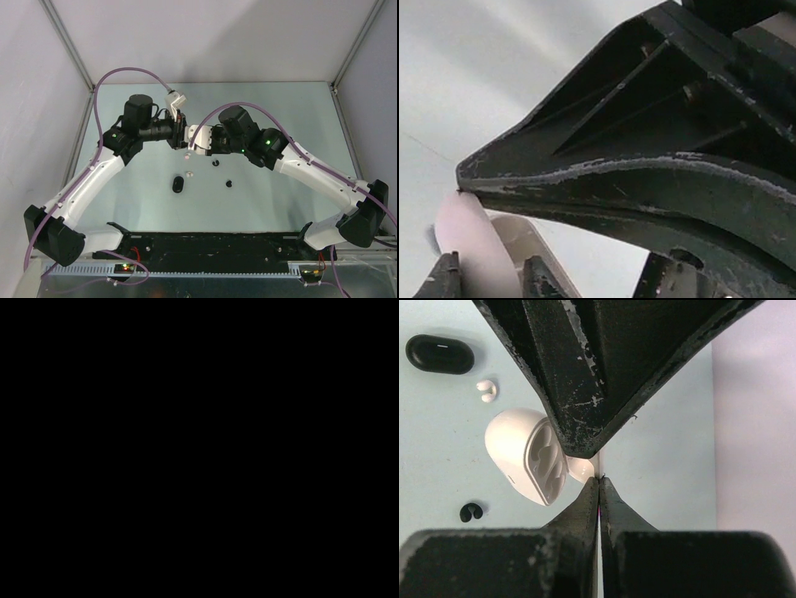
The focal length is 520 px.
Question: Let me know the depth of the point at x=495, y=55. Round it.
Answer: About 52 cm.

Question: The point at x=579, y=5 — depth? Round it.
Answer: About 61 cm.

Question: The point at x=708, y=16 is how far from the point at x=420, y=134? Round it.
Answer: About 34 cm.

